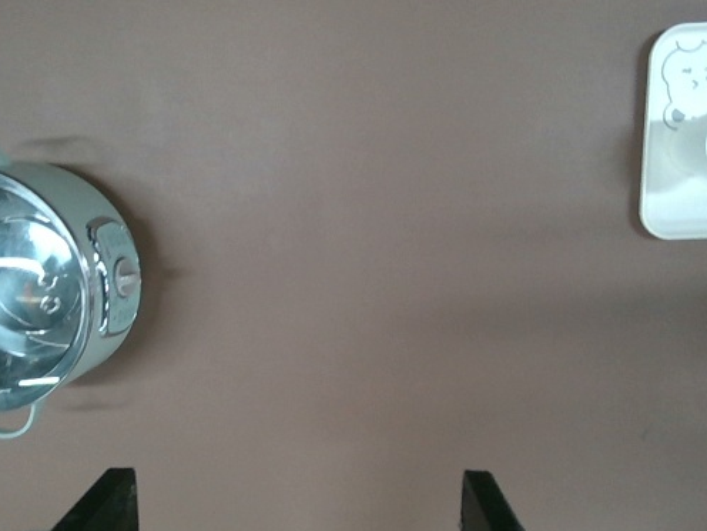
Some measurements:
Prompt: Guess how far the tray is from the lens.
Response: It's 24.5 inches away.

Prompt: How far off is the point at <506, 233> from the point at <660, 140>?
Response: Looks like 7.4 inches.

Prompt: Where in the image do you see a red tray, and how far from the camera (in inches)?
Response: I can't see the red tray here.

